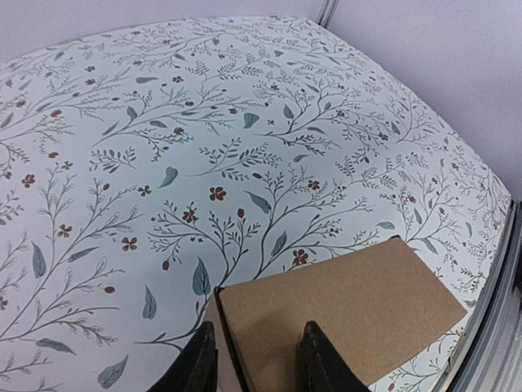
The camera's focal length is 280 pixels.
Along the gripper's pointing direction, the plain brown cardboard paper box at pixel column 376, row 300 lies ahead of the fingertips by 1.9 centimetres.
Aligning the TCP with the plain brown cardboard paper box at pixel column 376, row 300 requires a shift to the right.
